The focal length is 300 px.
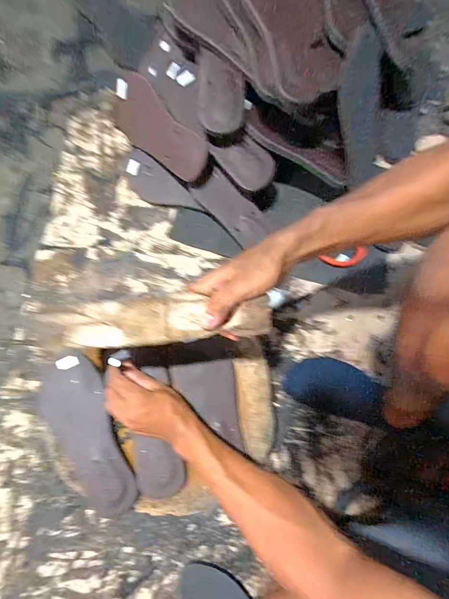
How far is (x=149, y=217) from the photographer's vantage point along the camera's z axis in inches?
24.09

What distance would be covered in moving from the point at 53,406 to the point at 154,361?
162mm

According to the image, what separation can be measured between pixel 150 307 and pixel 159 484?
0.27m

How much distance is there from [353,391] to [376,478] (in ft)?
0.50

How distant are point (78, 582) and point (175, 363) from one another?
1.309 ft

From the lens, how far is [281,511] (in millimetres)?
282

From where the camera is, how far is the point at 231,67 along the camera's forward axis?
1.780 ft

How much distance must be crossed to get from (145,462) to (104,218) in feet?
1.53

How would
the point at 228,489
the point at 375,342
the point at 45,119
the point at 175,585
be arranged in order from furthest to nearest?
the point at 45,119 → the point at 375,342 → the point at 175,585 → the point at 228,489

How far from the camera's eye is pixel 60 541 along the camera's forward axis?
0.40 m

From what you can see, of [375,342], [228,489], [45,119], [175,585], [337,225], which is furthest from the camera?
[45,119]

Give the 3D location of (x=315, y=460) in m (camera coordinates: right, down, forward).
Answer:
(0.160, 0.296, 0.508)

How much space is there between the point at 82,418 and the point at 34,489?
0.19 meters

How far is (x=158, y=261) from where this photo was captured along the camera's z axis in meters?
0.58

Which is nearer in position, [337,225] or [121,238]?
[337,225]

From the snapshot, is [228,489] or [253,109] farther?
[253,109]

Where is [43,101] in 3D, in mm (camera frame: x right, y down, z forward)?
(-407, -421, 700)

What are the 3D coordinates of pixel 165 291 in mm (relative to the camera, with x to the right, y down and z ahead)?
(-120, -6, 575)

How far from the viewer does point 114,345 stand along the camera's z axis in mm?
326

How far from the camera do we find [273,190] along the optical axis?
61.9 centimetres

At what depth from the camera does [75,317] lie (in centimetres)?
31.3

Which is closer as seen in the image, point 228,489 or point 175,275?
point 228,489

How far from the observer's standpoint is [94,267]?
55.2 centimetres
